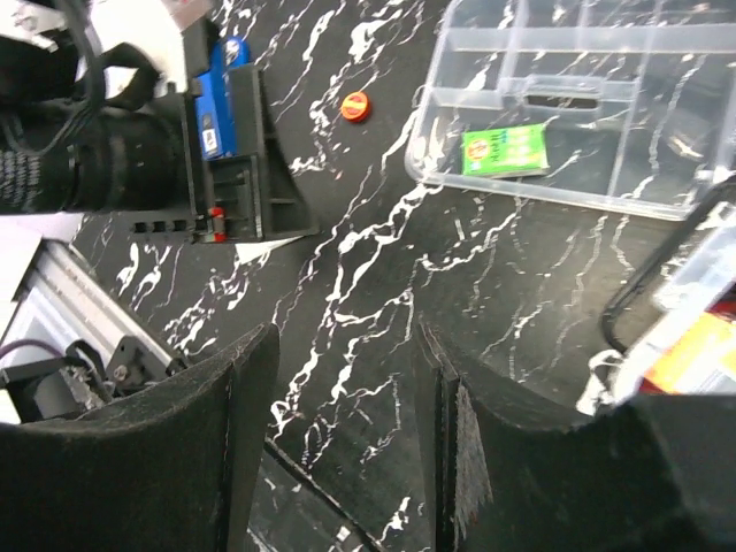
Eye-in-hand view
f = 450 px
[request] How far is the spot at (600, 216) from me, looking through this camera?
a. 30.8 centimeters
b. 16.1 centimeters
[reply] a. 30.8 centimeters
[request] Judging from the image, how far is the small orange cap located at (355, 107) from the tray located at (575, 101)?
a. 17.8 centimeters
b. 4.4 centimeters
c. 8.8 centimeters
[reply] a. 17.8 centimeters
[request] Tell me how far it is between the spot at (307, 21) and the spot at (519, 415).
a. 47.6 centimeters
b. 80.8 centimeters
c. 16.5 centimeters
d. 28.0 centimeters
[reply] a. 47.6 centimeters
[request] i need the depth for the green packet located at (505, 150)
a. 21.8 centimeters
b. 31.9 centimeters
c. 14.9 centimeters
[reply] b. 31.9 centimeters
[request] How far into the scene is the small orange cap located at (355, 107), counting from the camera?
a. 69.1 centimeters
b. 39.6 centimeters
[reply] b. 39.6 centimeters
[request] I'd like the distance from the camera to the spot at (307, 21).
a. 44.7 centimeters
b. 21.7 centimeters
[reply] a. 44.7 centimeters
